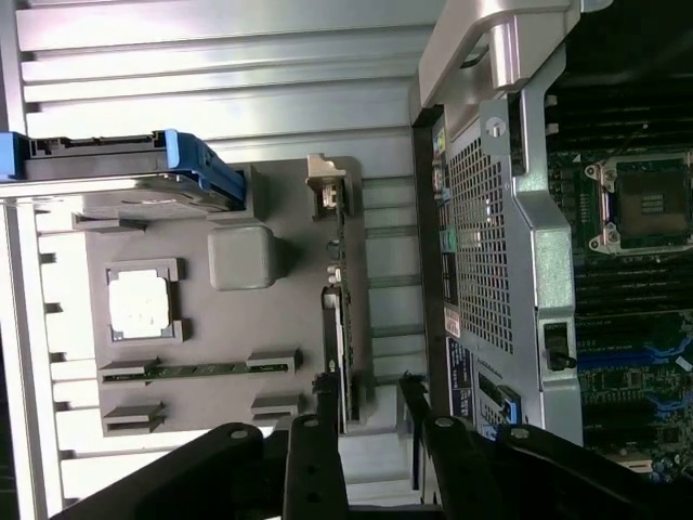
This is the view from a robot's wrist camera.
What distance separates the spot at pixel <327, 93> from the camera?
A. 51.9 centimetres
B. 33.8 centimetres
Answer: B. 33.8 centimetres
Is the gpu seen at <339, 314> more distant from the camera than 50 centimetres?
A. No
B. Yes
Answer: A. No
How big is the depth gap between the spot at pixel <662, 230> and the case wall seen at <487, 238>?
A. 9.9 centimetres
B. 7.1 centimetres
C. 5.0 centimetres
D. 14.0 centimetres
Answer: A. 9.9 centimetres
